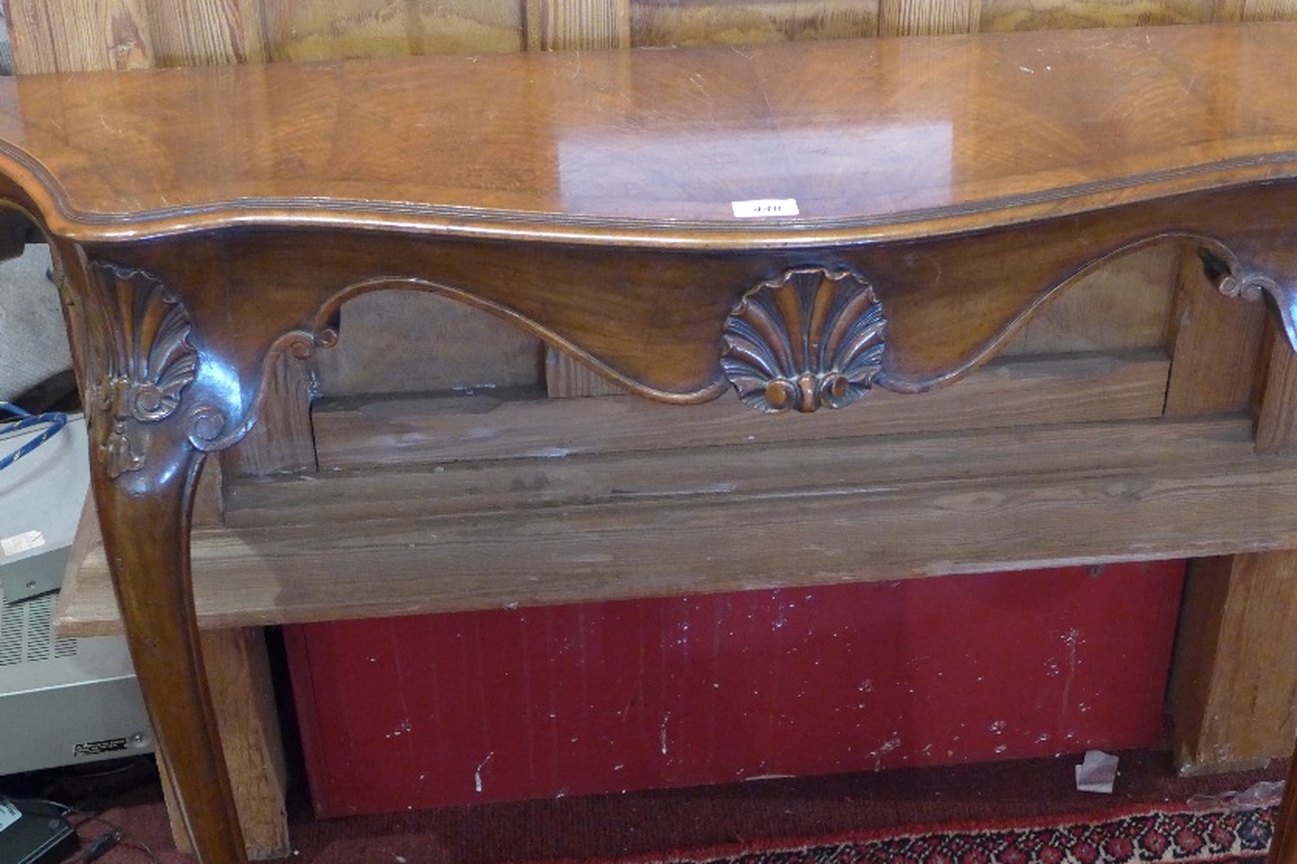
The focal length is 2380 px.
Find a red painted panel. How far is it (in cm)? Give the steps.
Pixel: (733, 687)
Endpoints: (304, 718), (1167, 650)
Apparent size = sqrt((1167 - 304)^2 + (718 - 650)^2) = 866 px
Actual size: about 79.5 cm
Depth = focal length * actual size / apparent size = 2380 * 79.5 / 866 = 218.5 cm
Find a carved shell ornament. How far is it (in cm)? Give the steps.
Pixel: (140, 365)
Endpoints: (127, 472), (149, 276)
Apparent size = sqrt((149 - 127)^2 + (472 - 276)^2) = 197 px
Actual size: about 12.8 cm
Depth = focal length * actual size / apparent size = 2380 * 12.8 / 197 = 154.6 cm
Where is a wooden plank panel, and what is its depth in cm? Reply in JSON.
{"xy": [768, 529], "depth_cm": 199.9}
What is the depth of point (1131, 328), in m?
2.059
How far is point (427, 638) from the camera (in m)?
2.102
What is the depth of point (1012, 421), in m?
2.062
